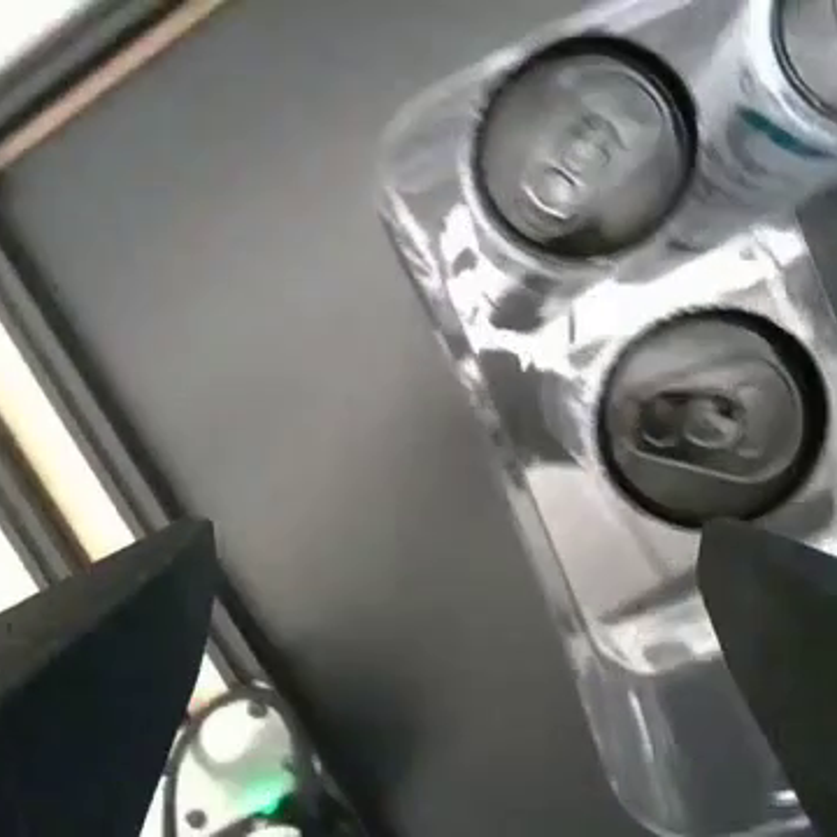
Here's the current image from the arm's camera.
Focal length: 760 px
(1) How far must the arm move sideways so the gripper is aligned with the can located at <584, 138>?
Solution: Right 33 mm
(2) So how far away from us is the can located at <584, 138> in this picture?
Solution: Around 178 mm
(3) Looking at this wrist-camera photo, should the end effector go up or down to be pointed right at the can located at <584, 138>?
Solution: Up
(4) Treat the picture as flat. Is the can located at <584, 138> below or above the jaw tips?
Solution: Above
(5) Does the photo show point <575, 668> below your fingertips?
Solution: Yes
